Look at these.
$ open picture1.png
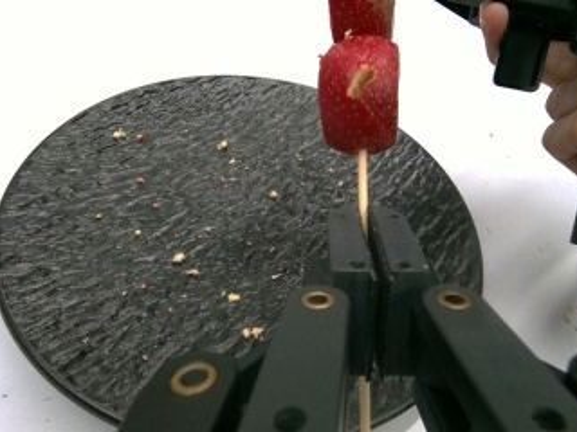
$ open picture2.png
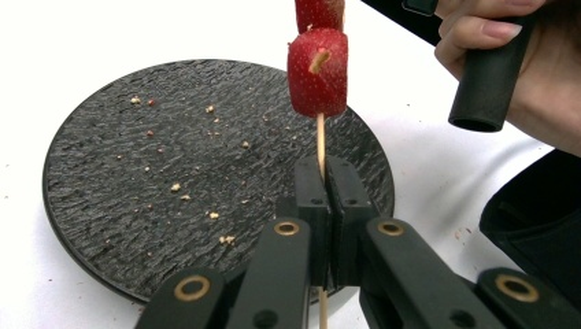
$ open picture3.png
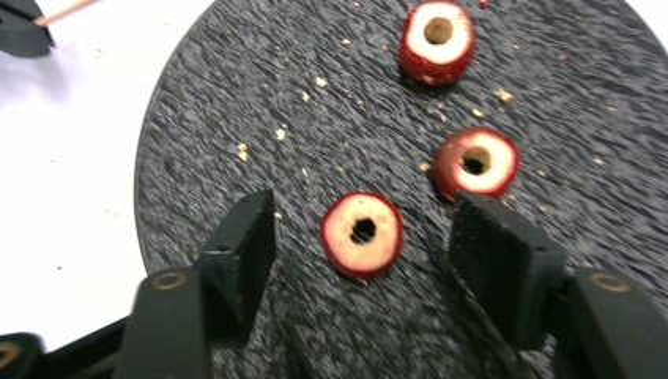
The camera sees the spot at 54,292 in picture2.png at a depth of 13.6 centimetres.
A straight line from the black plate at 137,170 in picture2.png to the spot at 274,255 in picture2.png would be 14.3 centimetres long.
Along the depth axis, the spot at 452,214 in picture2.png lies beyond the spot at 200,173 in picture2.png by 3.7 centimetres.
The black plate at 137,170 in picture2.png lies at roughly 17.5 centimetres from the camera.
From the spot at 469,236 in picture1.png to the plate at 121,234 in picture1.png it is 16.0 centimetres.
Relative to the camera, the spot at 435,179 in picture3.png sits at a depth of 13.0 centimetres.
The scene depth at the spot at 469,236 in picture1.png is 18.7 centimetres.
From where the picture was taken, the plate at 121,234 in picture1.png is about 17.1 centimetres away.
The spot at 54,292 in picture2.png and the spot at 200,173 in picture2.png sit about 9.1 centimetres from each other.
